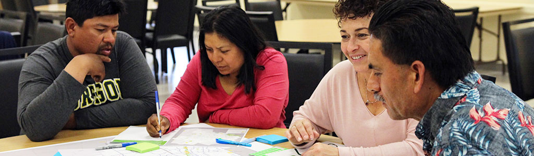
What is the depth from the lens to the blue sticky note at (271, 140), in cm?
175.9
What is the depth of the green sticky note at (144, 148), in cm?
164.9
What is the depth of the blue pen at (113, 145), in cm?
167.8
